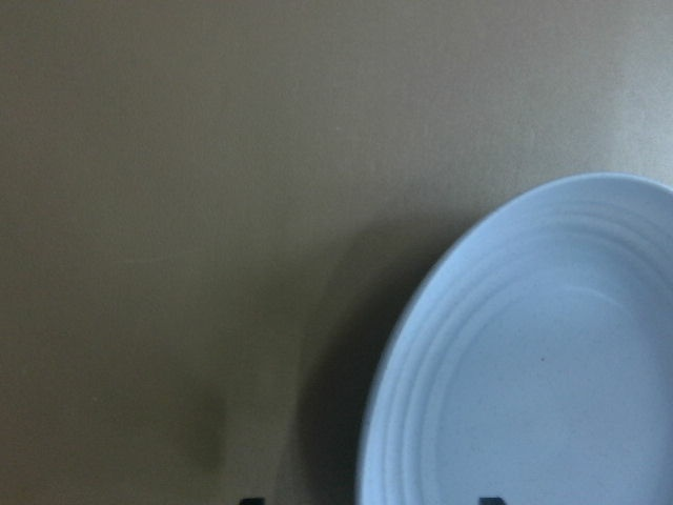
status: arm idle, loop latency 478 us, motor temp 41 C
Input: In terms of depth, which comes first from the camera: point x=353, y=310 or point x=618, y=398? Tell me briefly.
Output: Point x=353, y=310 is nearer.
Input: Is point x=447, y=112 at less than 4 inches from the camera? Reply YES or NO.
Output: NO
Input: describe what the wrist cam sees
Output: A pale, ridged-rim plate sits at the right on a plain brownish surface, with a soft shadow to its left and two small dark tips at the bottom edge.
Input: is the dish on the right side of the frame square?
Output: No, its visible edge is curved, so it looks round or oval.
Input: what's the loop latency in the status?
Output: 478 us
Input: Work out how far point x=362, y=237 is from the camera's viewpoint. Tell me briefly.
Output: Estimated at 7.3 inches.
Input: Say how much deeper the plate at pixel x=547, y=359 sits than point x=324, y=415. Tell me briefly.
Output: I'd say 1.3 inches.
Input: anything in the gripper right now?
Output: No, it doesn't appear to be holding anything.
